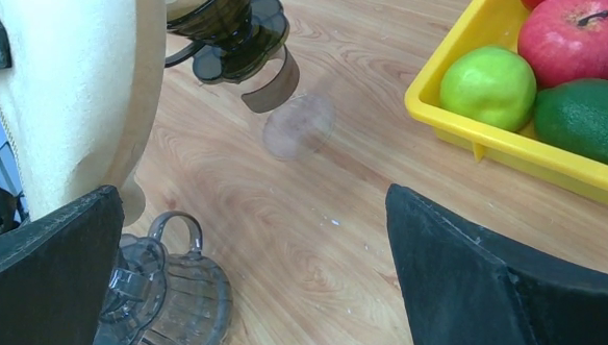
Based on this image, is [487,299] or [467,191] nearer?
[487,299]

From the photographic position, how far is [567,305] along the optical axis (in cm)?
6.8

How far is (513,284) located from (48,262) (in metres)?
0.09

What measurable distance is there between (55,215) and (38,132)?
0.05m

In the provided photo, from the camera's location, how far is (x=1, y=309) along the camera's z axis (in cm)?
7.6

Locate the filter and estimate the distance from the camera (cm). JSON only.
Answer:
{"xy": [78, 52], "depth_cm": 12.1}

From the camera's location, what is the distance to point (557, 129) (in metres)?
0.32

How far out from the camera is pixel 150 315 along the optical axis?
1.040 feet

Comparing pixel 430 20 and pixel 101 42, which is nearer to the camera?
pixel 101 42

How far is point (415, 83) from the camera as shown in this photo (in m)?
0.38

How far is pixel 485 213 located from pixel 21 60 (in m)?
0.34

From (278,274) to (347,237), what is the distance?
71 mm

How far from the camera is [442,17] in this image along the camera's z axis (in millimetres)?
481

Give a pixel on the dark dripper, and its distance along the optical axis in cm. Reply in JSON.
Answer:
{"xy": [229, 5], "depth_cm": 31.1}

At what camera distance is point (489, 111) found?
351 millimetres

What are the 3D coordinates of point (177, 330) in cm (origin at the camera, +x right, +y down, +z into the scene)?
(-10.1, 12.6, 35.5)

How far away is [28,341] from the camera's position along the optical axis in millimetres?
87

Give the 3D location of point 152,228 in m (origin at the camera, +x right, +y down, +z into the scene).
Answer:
(-0.133, 0.049, 0.383)

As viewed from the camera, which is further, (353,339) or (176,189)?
(176,189)
